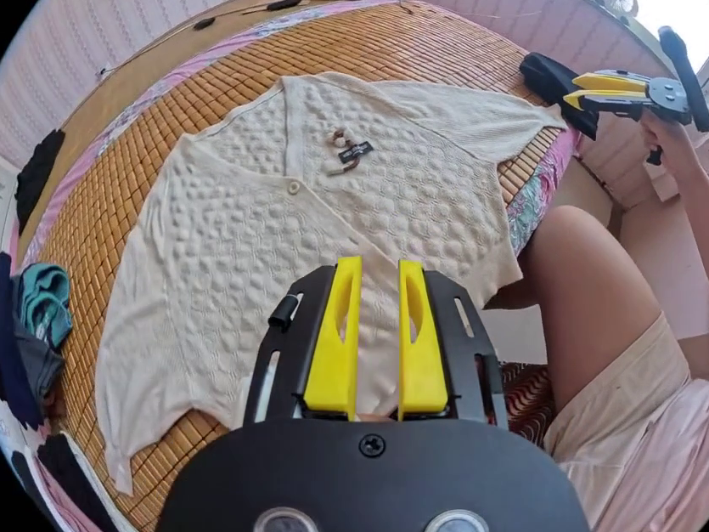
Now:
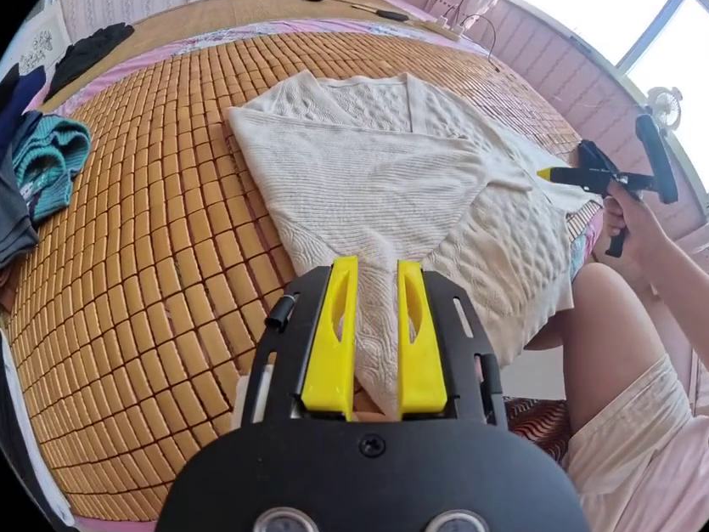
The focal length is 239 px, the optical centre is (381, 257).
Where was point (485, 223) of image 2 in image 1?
[368, 227]
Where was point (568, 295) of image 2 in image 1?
[510, 263]
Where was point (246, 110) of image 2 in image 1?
[152, 197]
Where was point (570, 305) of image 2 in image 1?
[515, 274]
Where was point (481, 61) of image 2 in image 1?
[388, 10]
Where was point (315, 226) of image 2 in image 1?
[211, 296]
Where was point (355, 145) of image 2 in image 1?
[232, 197]
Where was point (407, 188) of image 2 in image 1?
[279, 224]
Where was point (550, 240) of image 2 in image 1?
[469, 208]
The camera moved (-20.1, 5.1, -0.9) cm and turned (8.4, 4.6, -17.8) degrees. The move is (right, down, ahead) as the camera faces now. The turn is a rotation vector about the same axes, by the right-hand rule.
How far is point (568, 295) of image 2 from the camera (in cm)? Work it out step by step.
Same point in image 1: (510, 263)
Lens distortion: too large to triangulate
Estimated depth: about 38.0 cm
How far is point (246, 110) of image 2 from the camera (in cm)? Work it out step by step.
Same point in image 1: (152, 197)
Lens distortion: too large to triangulate
Estimated depth: about 31.9 cm
